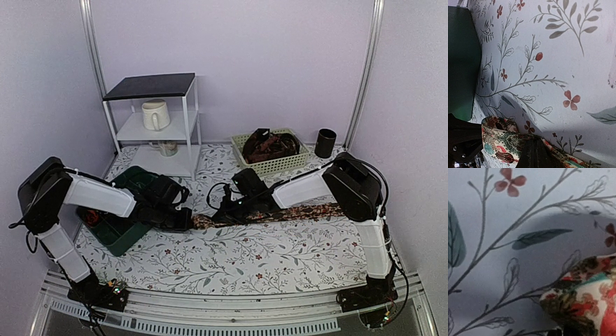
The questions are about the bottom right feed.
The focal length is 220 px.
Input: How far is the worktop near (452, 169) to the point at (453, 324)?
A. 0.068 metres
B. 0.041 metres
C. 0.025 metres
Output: A.
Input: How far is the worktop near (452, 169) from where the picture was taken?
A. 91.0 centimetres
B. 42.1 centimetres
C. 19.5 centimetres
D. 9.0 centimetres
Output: D.
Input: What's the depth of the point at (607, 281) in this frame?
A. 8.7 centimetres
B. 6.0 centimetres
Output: A.
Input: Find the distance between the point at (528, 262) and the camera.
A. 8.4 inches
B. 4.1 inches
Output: B.
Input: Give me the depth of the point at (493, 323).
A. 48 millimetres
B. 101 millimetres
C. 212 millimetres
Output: B.
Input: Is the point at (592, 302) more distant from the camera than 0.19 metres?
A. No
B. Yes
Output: A.
